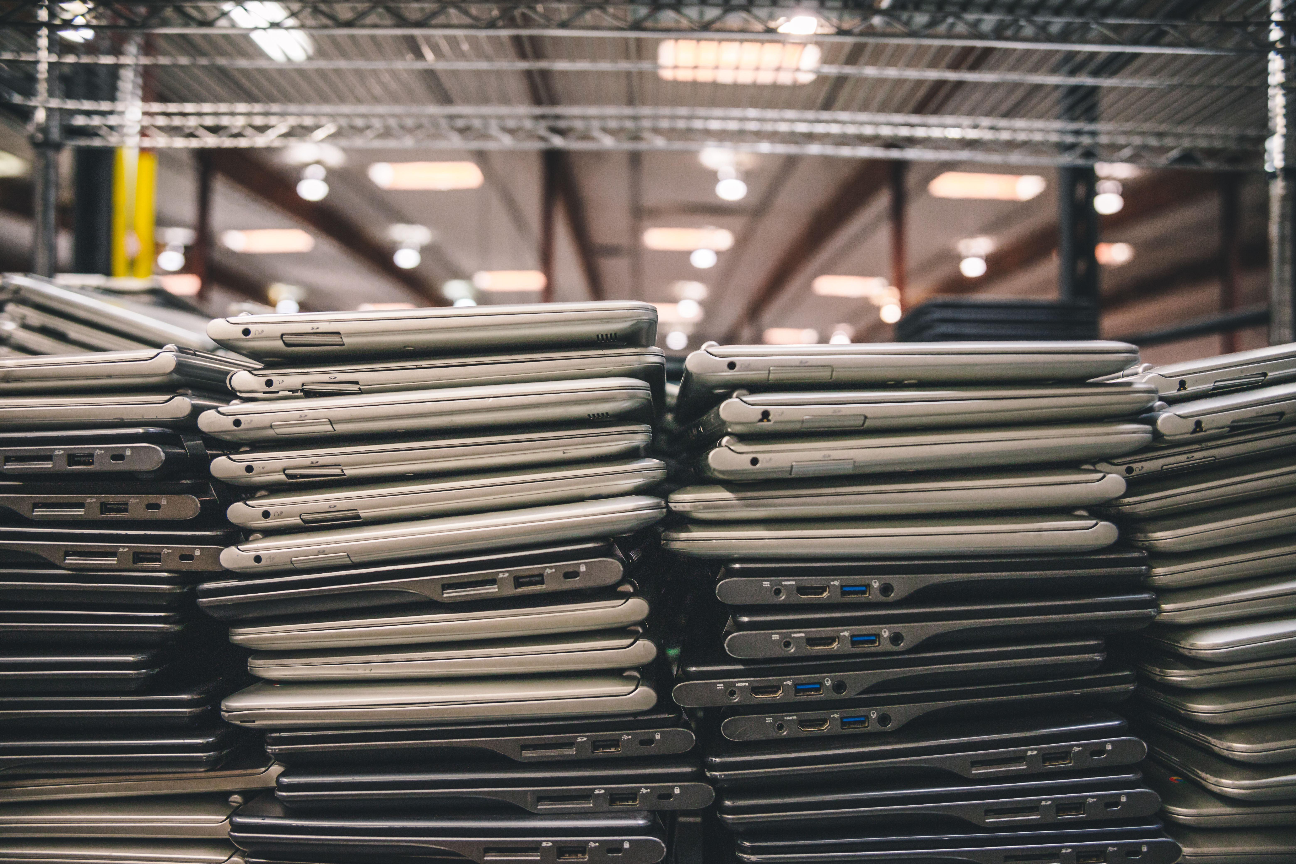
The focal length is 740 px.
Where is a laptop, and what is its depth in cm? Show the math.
Pixel: (914, 409)
Endpoints: (681, 433), (1155, 398)
Apparent size = √((1155 − 681)² + (433 − 398)²) = 475 px
Real size ≈ 30.0 cm
Depth = focal length × real size / apparent size = 740 × 30.0 / 475 = 46.7 cm
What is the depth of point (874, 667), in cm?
45.8
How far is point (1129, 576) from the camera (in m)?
0.467
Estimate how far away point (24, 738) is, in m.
0.485
